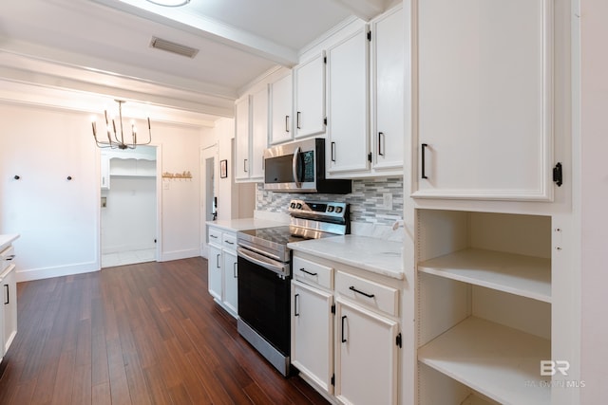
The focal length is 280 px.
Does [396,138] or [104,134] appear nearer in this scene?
[396,138]

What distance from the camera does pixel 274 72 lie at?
2.69 m

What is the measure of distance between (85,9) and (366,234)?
2.43 metres

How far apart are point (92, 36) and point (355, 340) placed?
281 cm

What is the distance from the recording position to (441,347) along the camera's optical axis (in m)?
1.25

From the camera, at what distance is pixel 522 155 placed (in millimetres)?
897

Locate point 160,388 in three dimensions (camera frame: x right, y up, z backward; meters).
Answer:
(-0.94, -1.22, -1.82)

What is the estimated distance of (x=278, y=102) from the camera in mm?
2629

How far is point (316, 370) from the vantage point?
5.51ft

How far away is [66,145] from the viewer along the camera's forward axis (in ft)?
14.0

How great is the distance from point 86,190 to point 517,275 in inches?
215

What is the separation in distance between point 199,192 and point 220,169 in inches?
38.5

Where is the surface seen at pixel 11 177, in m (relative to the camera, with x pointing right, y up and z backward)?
(-4.11, 0.35, -3.92)

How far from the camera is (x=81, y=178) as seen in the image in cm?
439

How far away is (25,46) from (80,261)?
3.38m

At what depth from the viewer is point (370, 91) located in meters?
1.78

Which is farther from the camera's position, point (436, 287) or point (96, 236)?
point (96, 236)

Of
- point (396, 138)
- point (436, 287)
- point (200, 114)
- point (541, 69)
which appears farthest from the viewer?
point (200, 114)

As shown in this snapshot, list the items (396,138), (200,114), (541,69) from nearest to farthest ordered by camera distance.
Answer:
1. (541,69)
2. (396,138)
3. (200,114)

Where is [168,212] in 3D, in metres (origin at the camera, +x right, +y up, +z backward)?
(-2.52, -0.19, -5.20)

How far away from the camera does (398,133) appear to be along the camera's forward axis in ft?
5.29

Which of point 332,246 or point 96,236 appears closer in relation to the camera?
point 332,246

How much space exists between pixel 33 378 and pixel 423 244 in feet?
8.81
